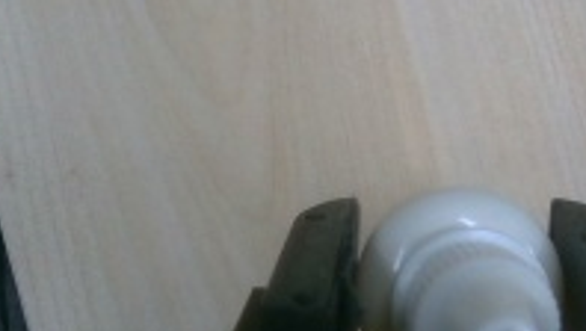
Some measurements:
The surface at (359,10) has a depth from the camera of 16.2 centimetres.
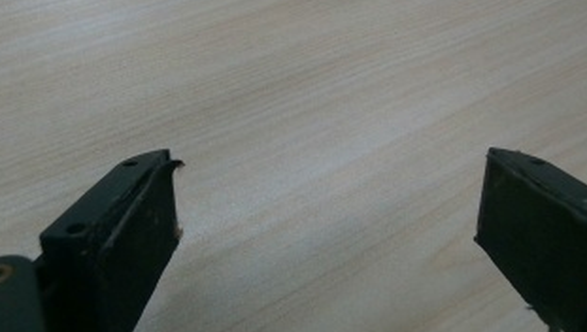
The surface at (467,48) has a depth from the camera of 17.8 centimetres.
